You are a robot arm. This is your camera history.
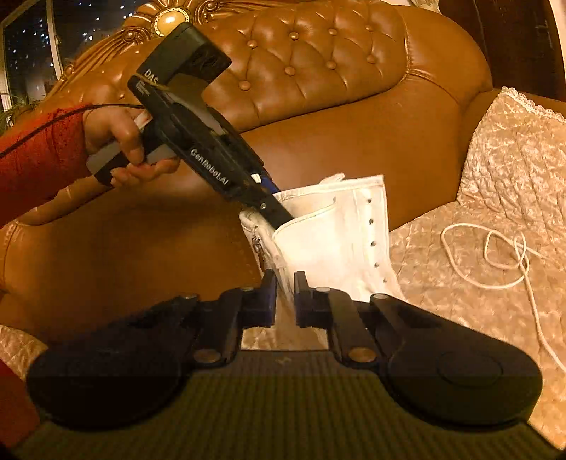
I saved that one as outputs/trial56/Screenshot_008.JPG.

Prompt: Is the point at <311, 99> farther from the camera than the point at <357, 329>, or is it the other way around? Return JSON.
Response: {"estimate": "point at <311, 99>"}

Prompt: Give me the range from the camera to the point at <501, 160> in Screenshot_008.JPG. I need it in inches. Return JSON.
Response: {"estimate_in": 15.4}

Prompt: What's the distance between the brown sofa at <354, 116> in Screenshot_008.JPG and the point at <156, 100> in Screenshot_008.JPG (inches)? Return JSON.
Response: {"estimate_in": 16.1}

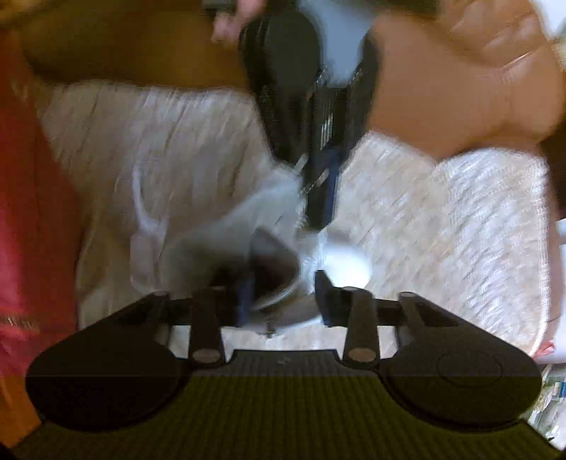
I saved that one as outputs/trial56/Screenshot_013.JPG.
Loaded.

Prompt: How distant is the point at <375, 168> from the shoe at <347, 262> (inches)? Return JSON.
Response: {"estimate_in": 8.9}

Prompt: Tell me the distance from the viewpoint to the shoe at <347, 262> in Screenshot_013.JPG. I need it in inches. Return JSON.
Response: {"estimate_in": 12.6}

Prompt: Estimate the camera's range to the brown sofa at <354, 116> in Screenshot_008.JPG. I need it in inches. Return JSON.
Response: {"estimate_in": 18.4}

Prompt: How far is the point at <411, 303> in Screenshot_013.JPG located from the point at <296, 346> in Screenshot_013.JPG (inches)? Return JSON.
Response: {"estimate_in": 11.3}

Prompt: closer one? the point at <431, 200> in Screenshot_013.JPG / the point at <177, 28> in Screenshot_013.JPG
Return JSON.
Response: {"estimate": "point at <177, 28> in Screenshot_013.JPG"}

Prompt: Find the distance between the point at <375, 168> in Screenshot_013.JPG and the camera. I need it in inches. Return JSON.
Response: {"estimate_in": 18.2}

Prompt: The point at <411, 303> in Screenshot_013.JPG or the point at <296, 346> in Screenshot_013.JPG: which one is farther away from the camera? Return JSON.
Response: {"estimate": "point at <296, 346> in Screenshot_013.JPG"}

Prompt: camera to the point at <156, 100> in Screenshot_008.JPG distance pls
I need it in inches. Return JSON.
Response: {"estimate_in": 5.8}

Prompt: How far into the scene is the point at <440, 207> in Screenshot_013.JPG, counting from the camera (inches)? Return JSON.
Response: {"estimate_in": 20.2}

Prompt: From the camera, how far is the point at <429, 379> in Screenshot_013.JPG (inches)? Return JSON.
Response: {"estimate_in": 1.8}

